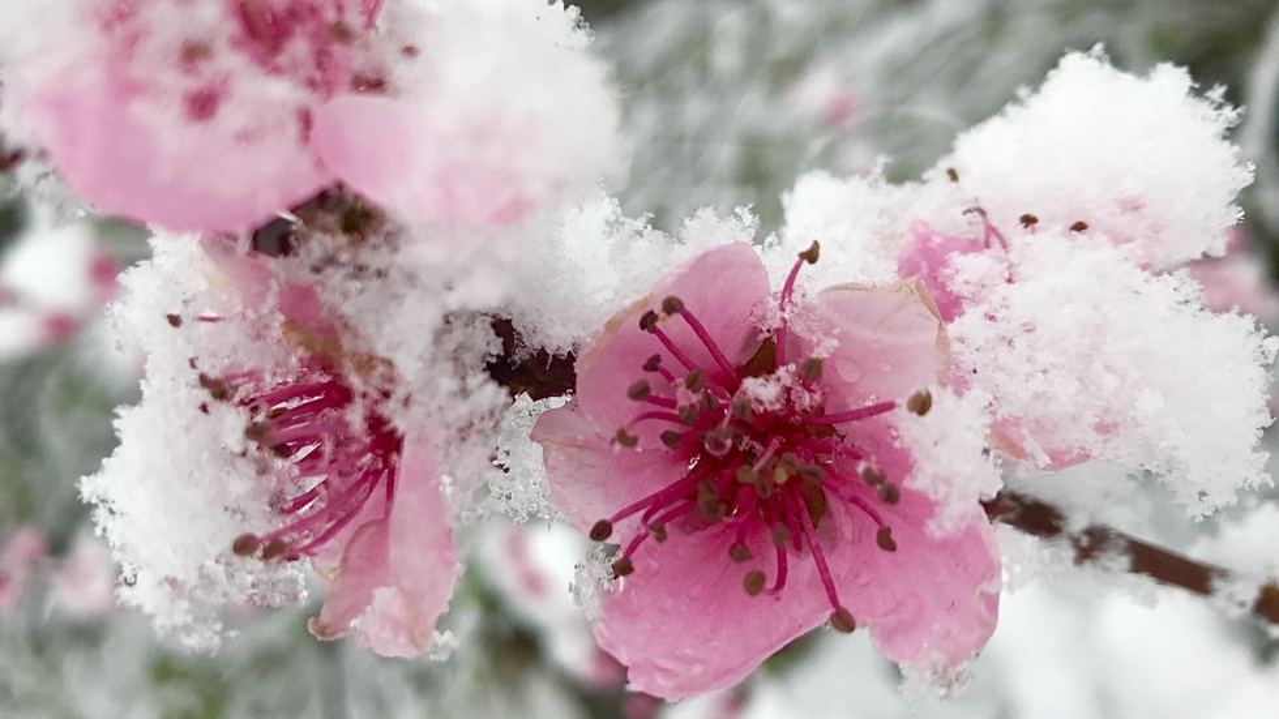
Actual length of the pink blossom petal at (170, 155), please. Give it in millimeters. 15
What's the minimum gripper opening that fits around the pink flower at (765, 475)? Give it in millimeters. 32
